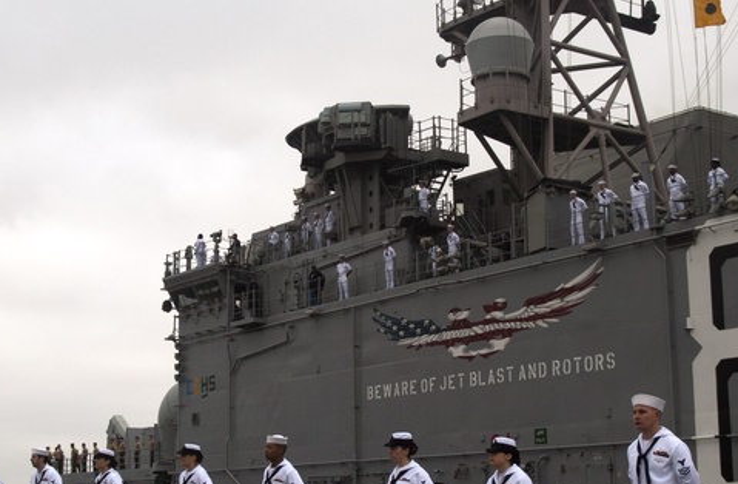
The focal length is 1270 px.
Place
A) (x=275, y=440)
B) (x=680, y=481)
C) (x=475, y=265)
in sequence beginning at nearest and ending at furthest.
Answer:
1. (x=680, y=481)
2. (x=275, y=440)
3. (x=475, y=265)

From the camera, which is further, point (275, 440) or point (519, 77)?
point (519, 77)

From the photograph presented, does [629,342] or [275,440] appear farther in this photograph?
[629,342]

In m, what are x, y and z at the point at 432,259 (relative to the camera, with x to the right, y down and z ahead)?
(1.37, 0.38, 28.21)

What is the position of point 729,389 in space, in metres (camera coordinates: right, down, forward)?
(5.90, 2.41, 21.73)

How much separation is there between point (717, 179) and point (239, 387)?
14.8 metres

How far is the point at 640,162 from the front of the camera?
30164mm

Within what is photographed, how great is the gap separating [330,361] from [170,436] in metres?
9.66

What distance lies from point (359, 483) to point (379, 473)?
0.77 meters

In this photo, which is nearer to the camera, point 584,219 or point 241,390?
point 584,219

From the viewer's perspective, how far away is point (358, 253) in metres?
31.4

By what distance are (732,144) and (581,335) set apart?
7138 millimetres

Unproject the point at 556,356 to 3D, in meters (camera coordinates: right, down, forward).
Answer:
(3.56, 2.18, 24.82)

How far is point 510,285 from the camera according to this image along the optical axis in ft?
85.0

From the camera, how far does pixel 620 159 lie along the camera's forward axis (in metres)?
30.1

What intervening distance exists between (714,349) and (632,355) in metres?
1.74

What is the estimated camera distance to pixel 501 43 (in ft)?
94.7

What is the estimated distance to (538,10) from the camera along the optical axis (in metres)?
31.2

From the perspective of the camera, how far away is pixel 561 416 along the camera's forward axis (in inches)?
971

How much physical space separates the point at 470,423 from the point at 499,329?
2068 mm

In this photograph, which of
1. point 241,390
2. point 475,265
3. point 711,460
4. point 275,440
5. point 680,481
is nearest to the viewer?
point 680,481

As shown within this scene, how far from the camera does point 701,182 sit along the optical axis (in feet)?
96.0

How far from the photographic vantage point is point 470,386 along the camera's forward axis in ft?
87.3
